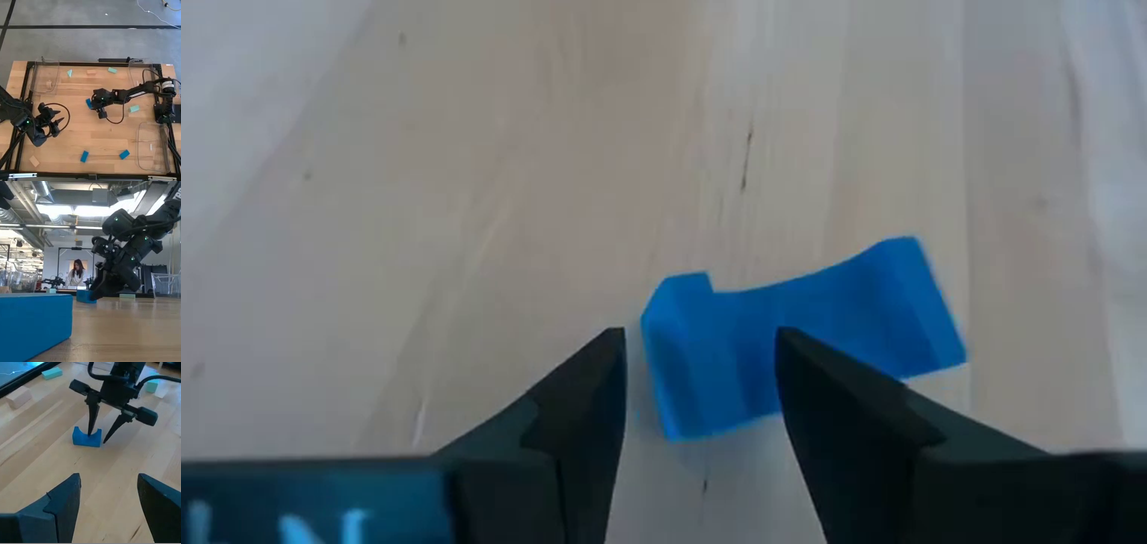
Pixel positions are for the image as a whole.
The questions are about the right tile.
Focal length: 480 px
What's the z-distance of the notch at x=703, y=350 from the camera? Spell it out.
Eleven centimetres.
